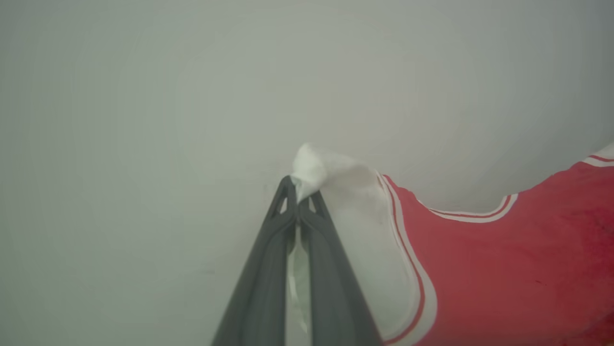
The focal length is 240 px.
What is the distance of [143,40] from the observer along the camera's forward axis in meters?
0.249

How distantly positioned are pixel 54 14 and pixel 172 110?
145 mm

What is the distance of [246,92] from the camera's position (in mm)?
287

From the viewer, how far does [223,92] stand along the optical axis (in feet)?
0.920

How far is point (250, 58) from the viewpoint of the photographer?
0.285 metres

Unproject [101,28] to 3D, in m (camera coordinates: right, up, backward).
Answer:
(-0.215, 0.145, -0.237)

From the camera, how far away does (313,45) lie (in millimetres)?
303

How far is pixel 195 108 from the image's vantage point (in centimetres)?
27.4

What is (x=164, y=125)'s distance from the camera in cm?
26.8

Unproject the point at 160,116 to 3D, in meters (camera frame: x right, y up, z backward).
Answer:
(-0.165, 0.057, -0.266)

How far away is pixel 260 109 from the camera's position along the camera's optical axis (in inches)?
11.62

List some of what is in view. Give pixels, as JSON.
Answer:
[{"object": "bright red soft-fabric T-shirt", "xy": [503, 259]}]
